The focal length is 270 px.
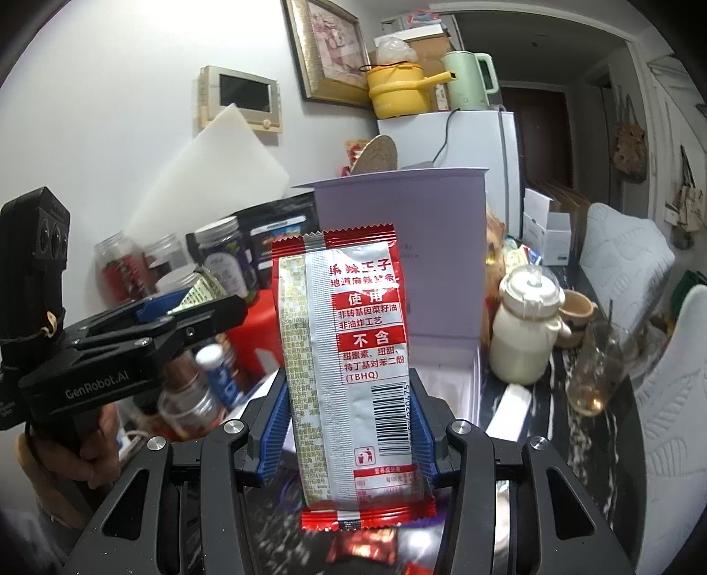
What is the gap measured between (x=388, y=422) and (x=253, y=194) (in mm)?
546

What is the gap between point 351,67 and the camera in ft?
2.402

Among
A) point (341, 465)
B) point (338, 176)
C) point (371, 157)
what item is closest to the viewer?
point (341, 465)

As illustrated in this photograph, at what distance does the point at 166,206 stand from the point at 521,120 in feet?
12.664

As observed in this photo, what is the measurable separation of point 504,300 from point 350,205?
0.236m

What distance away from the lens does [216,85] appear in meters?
0.373

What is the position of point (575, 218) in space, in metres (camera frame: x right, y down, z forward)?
(0.795, -0.292, 0.672)

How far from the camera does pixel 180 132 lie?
0.364 meters

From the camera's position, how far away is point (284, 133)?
601 millimetres

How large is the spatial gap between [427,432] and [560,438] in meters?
0.320

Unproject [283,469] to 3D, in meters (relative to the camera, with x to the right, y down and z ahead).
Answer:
(-0.081, 0.210, 0.289)

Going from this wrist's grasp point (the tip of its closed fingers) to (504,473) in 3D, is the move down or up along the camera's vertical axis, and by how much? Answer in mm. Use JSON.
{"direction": "down", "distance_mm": 17}

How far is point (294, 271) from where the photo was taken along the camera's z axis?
116 millimetres

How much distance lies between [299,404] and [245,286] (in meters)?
0.267

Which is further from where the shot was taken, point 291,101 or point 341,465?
point 291,101

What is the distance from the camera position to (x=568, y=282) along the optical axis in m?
0.525

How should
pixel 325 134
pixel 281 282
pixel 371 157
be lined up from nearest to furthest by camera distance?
pixel 281 282
pixel 371 157
pixel 325 134

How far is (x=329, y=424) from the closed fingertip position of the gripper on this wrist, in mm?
35

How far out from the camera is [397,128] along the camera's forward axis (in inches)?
33.19

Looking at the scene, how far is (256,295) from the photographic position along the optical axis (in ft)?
1.163

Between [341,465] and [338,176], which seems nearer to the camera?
[341,465]

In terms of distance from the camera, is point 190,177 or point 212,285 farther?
point 190,177

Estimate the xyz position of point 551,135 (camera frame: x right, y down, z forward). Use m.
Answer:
(2.583, -2.108, 2.233)

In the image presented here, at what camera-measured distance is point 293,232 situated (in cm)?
39.8

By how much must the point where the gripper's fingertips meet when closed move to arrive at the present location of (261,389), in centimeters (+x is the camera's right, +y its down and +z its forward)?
(-10.4, 6.8, 17.2)

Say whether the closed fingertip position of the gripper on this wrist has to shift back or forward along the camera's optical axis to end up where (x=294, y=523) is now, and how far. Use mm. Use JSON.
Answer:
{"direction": "forward", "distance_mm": 94}

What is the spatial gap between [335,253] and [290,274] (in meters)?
0.021
